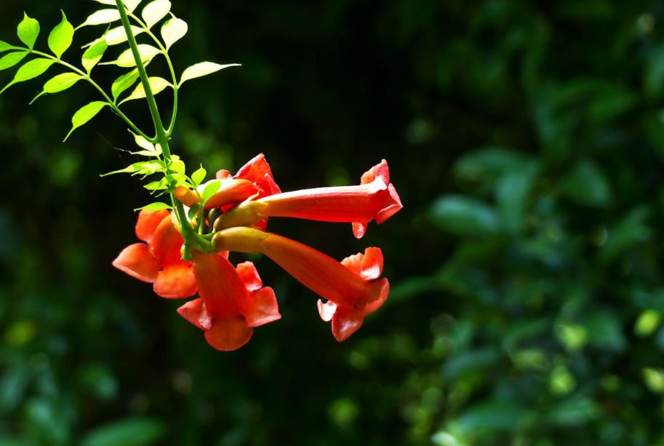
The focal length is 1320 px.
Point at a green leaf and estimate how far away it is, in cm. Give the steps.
Position in the image: (516, 196)
Edge pixels: (509, 231), (523, 163)
Size in pixels = √((523 − 509)² + (231 − 163)²) = 69 px
Physical size ≈ 5.3 cm
Depth = focal length × physical size / size in pixels = 1320 × 5.3 / 69 = 101.4 cm
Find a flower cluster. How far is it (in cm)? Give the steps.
Position in the image: (248, 233)
Edge pixels: (113, 263), (379, 248)
Size in pixels = √((379 − 113)² + (263 − 248)²) = 266 px
Physical size ≈ 10.0 cm
Depth = focal length × physical size / size in pixels = 1320 × 10.0 / 266 = 49.6 cm
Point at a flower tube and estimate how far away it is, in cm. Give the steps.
Position in the image: (321, 275)
Edge pixels: (220, 231), (382, 304)
Size in pixels = √((382 − 220)² + (304 − 231)²) = 178 px
Physical size ≈ 6.6 cm
Depth = focal length × physical size / size in pixels = 1320 × 6.6 / 178 = 48.9 cm
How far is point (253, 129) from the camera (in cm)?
128.4
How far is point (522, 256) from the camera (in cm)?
102.5
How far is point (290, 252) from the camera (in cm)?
49.7
